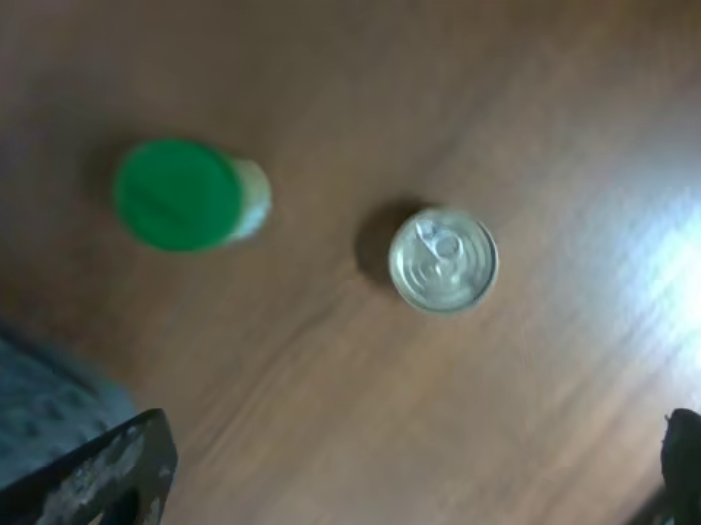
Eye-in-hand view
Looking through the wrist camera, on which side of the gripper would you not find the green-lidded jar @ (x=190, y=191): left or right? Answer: Right
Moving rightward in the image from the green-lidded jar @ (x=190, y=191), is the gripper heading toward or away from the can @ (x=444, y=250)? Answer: Toward
